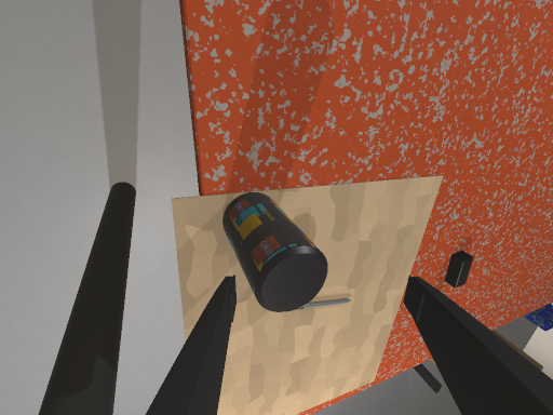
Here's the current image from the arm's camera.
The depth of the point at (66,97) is 35.7 in.
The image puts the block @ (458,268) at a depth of 20.8 in.
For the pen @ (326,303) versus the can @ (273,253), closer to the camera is the can.
